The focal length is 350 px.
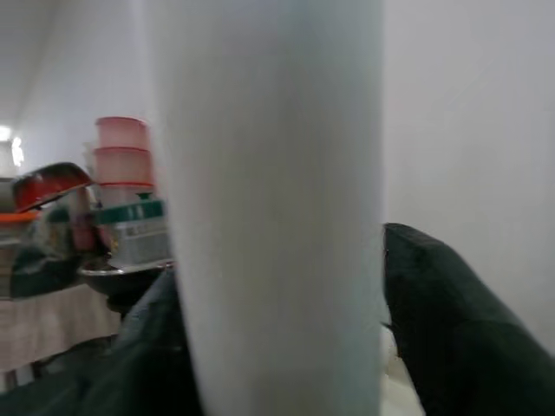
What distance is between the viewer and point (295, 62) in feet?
0.22

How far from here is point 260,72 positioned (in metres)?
0.07

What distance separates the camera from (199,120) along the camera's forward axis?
7.1cm

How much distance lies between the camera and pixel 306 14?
0.218 feet

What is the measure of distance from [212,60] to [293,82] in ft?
0.05

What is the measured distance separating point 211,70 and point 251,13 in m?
0.01

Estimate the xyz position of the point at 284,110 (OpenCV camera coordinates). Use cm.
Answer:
(0.1, -1.9, 6.9)

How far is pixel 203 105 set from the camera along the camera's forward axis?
0.229 ft

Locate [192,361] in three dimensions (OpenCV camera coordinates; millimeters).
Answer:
(-15, 26, 60)

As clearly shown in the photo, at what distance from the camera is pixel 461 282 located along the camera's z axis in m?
0.07

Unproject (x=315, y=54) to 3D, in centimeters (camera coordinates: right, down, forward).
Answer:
(0.7, -3.0, 6.8)

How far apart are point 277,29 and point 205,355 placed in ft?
0.20

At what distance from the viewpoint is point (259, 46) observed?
6.7cm

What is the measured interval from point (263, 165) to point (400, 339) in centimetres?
4.4

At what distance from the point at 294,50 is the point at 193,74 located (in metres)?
0.02

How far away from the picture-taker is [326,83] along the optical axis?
71 millimetres

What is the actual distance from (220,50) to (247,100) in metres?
0.01

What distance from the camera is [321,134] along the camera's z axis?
0.07m
